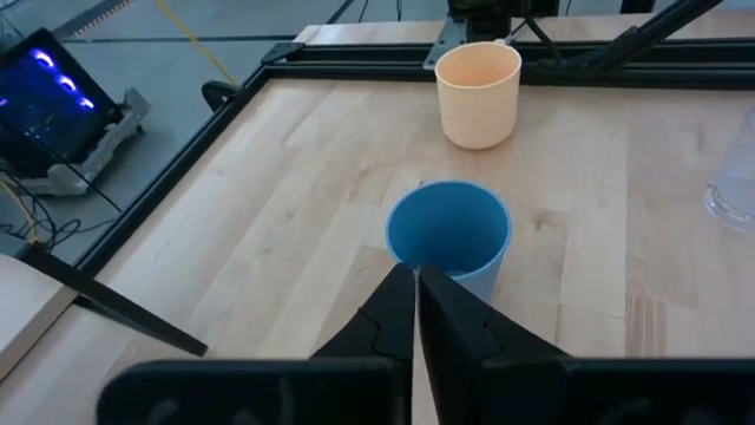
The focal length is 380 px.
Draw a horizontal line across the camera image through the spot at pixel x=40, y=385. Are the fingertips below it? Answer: No
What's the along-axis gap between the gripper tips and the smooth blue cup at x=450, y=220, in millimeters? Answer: 181 mm
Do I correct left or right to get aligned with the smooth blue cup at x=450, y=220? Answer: Right
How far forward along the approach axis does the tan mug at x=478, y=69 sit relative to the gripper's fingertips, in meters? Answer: 0.36 m
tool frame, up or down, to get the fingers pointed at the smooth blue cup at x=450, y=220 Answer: Down
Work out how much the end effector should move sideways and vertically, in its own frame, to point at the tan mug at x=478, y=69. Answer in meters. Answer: 0.10 m right, then 0.06 m up
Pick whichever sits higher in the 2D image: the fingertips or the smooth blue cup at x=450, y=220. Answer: The smooth blue cup at x=450, y=220
